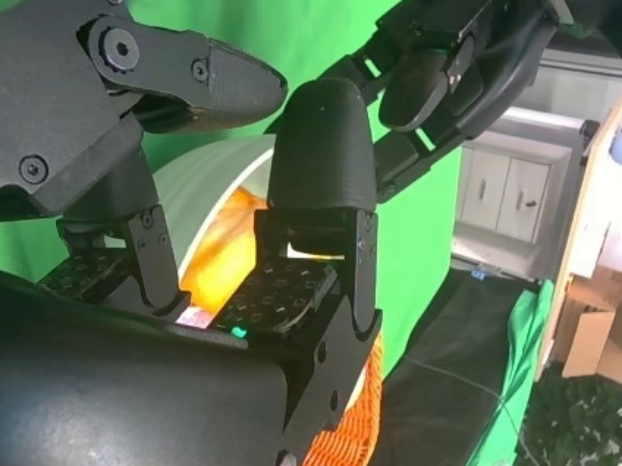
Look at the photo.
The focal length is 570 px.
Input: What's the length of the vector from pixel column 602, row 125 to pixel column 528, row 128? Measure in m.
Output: About 0.33 metres.
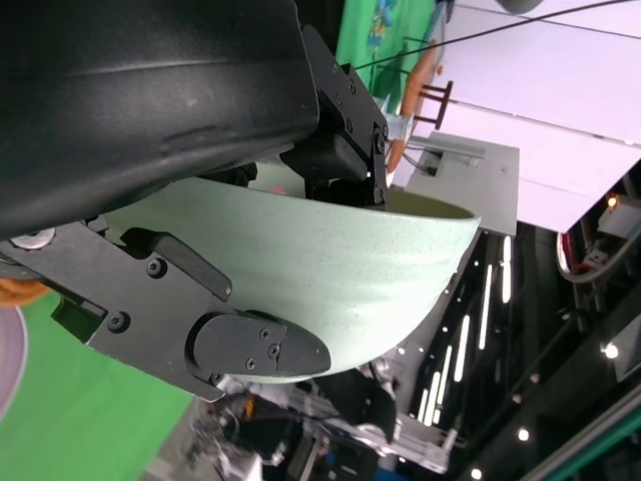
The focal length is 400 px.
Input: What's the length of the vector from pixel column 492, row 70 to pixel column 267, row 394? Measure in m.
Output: About 2.29 metres.
